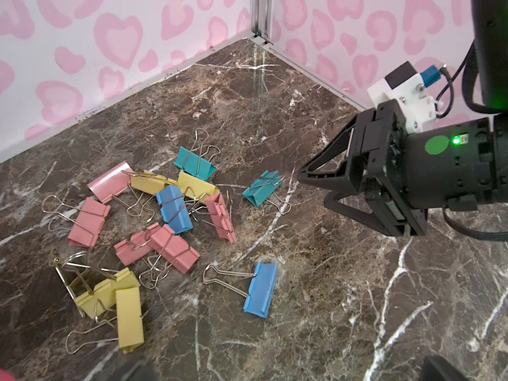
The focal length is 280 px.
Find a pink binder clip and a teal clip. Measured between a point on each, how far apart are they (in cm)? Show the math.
Pink binder clip: at (172, 247), depth: about 29.3 cm
Teal clip: at (266, 184), depth: about 36.6 cm
Gap across the image: about 11.5 cm
Depth gap = 36.6 - 29.3 = 7.3 cm
Distance = sqrt(gap across the image^2 + depth gap^2) = sqrt(11.5^2 + 7.3^2) = 13.6 cm
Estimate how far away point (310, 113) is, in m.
0.468
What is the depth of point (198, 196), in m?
0.349
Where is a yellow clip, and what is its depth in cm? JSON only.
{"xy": [130, 315], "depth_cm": 26.1}
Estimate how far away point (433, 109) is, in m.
0.248
